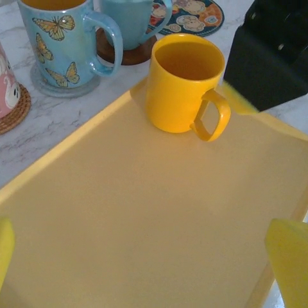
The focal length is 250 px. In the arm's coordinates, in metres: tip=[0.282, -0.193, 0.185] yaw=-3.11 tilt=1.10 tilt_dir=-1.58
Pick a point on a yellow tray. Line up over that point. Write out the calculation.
Yellow tray: pixel (126, 212)
Spot straight below the gripper: (127, 282)
Gap right in the picture ≈ -0.004 m
Gap up in the picture ≈ 0.068 m
Picture right, in the arm's axes = (cos(yaw), sin(yaw)) = (cos(-3.11), sin(-3.11)) = (-1.000, -0.032)
Picture up, in the arm's axes = (-sin(yaw), cos(yaw)) = (0.032, -1.000)
Move = gap right × picture right + gap up × picture up = -0.004 × (-1.000, -0.032) + 0.068 × (0.032, -1.000) = (0.006, -0.068) m
Goal = tip + move = (0.282, -0.193) + (0.006, -0.068) = (0.288, -0.261) m
Length of the move = √(0.006² + (-0.068)²) = 0.068 m
Lined up before the move (within 0.02 m)? 0.068 ≥ 0.02, so no
